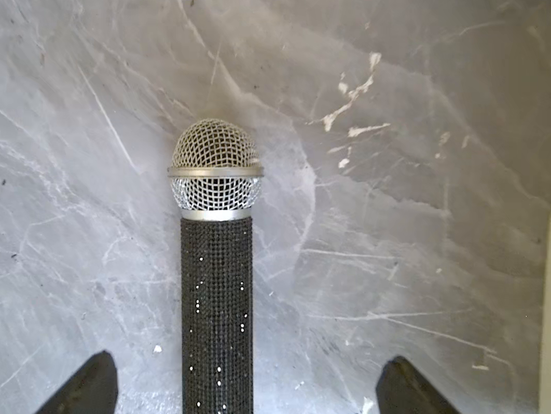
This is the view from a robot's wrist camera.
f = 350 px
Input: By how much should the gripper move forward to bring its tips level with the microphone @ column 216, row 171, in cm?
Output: Something like 8.6 cm.
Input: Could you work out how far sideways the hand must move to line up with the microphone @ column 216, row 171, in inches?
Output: About 0.5 in to the left.
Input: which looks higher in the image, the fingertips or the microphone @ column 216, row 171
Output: The microphone @ column 216, row 171 is higher in the image.
